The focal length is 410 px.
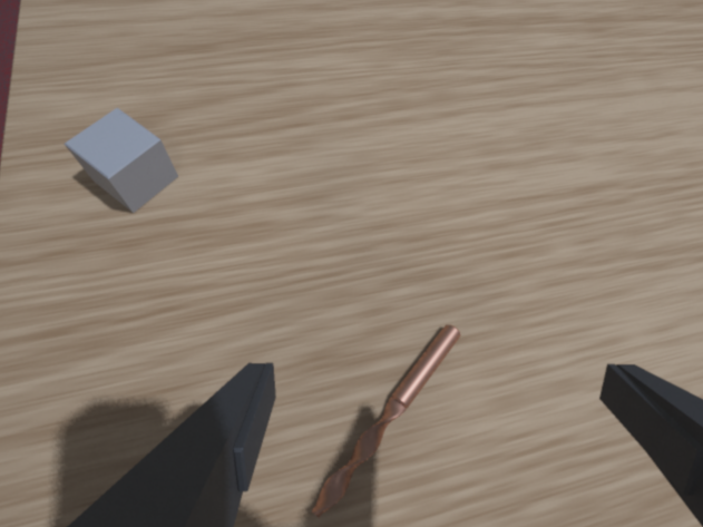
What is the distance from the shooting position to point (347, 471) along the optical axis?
181 mm

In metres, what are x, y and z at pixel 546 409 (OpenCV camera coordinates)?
(0.099, 0.074, 0.209)

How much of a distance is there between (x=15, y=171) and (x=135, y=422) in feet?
0.545

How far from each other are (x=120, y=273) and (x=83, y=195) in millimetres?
57

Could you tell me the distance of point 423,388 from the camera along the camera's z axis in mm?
207

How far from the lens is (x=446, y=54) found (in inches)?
12.32

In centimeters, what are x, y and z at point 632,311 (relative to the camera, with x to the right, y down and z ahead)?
(16.1, 2.7, 23.6)

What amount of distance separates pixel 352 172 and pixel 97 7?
0.231m

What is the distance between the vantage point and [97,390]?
19.3cm

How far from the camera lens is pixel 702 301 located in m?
0.243

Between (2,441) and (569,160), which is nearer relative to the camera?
(2,441)

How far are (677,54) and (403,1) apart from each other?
231 mm

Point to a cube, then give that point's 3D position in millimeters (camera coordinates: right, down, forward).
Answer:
[124,158], at (-116, -53, 208)

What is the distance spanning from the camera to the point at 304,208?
245mm

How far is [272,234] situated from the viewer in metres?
0.236

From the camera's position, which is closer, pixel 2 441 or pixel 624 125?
pixel 2 441

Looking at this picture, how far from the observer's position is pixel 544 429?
20.4cm

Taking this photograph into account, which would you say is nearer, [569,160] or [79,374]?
[79,374]
